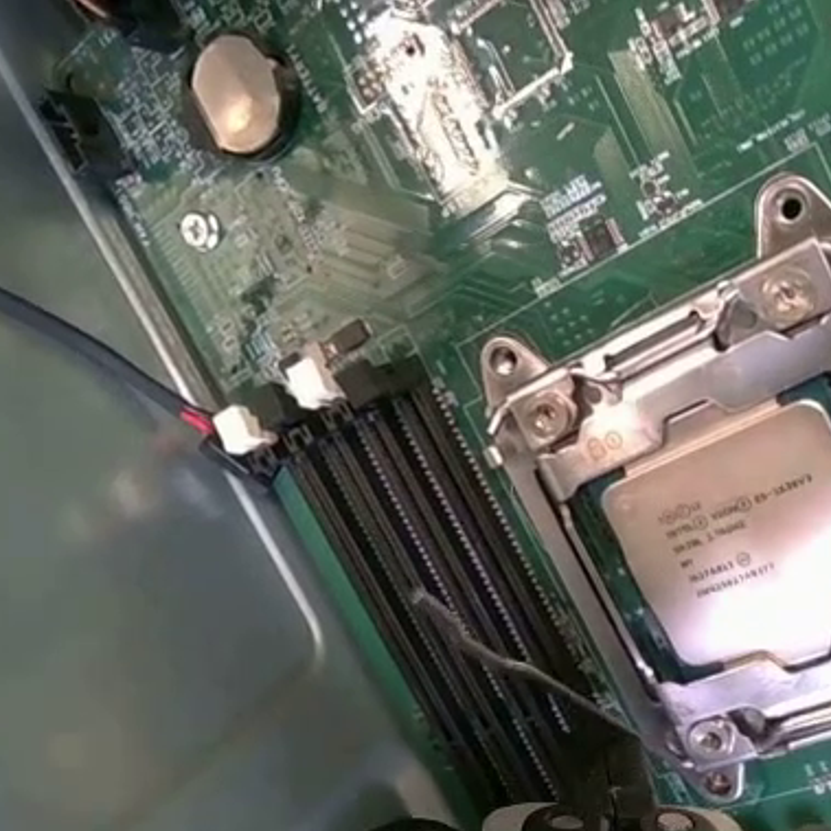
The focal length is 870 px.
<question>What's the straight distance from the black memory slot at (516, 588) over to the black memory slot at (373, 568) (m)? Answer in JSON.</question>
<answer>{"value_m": 0.032}</answer>
